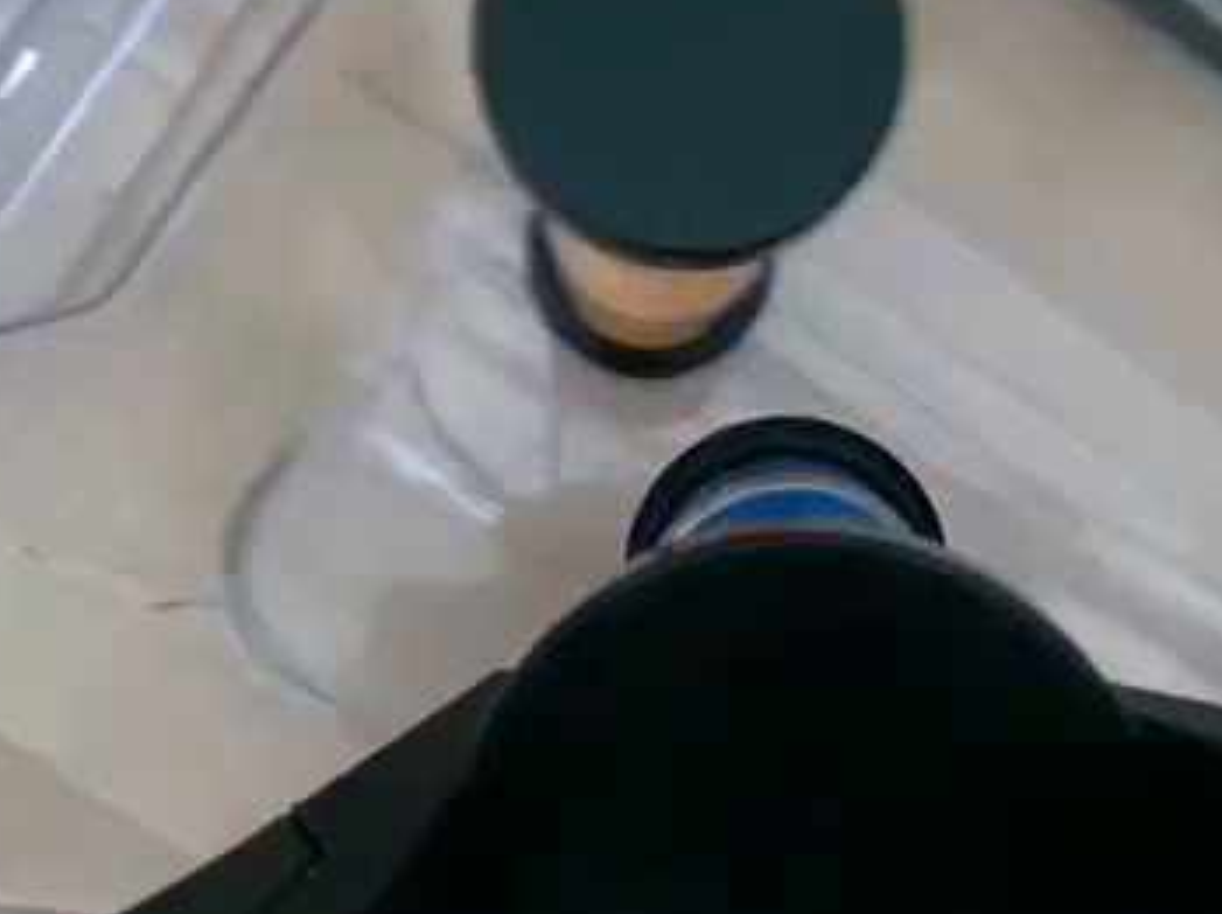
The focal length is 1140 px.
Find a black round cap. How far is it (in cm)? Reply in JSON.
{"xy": [691, 22], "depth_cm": 11.5}
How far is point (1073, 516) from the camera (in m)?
0.223
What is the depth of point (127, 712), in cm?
21.4
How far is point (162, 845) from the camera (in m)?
0.214
